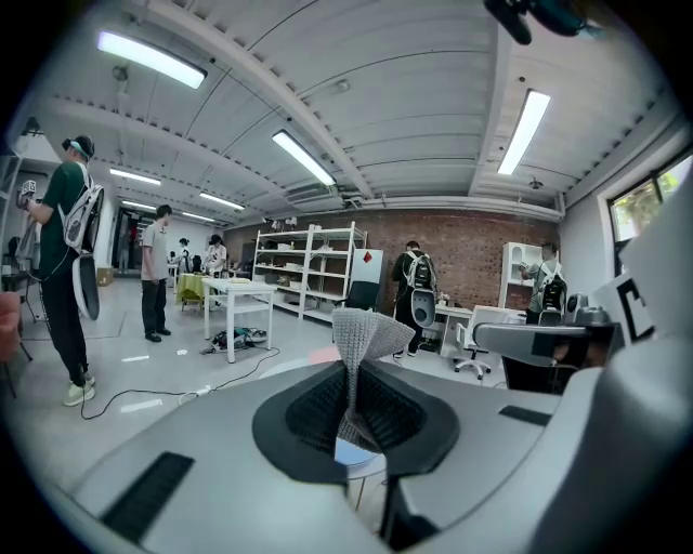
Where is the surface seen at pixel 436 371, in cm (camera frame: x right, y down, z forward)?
(105.7, 111.5, 168.2)

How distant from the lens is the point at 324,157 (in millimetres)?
2238

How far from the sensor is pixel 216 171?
2419mm

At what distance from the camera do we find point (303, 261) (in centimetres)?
388.8

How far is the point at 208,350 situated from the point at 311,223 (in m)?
3.40

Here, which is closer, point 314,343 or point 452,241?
point 314,343

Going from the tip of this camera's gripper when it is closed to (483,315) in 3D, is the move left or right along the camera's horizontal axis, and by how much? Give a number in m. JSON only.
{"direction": "right", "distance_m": 1.490}

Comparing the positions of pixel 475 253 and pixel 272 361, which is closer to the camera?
pixel 272 361

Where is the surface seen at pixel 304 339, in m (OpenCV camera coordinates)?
(-0.645, 0.876, 2.267)

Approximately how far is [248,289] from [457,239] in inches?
125.87

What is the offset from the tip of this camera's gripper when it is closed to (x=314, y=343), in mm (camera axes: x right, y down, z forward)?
(-487, 840, 2051)

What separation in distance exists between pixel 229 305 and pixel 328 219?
300.1cm

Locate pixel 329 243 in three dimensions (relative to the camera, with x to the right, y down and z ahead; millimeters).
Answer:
(-437, -801, 3634)

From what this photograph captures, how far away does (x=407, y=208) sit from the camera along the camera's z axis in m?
2.86

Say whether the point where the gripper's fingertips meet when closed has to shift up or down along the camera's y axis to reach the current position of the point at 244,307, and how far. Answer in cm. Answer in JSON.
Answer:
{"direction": "down", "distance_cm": 24.0}

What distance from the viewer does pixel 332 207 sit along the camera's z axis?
3.49 m

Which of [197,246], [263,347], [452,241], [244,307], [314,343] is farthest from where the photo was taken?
[197,246]

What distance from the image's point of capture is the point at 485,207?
209.1 cm

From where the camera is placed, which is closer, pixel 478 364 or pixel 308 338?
pixel 478 364

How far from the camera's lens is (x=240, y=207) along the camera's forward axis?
3.52m

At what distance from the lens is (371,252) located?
2.63 m

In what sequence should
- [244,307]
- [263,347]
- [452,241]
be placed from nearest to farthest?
[244,307], [263,347], [452,241]

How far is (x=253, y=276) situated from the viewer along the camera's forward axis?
3.94m

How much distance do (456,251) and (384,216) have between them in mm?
1509

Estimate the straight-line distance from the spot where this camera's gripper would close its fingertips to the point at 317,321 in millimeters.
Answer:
3190

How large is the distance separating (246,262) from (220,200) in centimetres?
203.8

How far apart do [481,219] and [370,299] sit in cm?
244.1
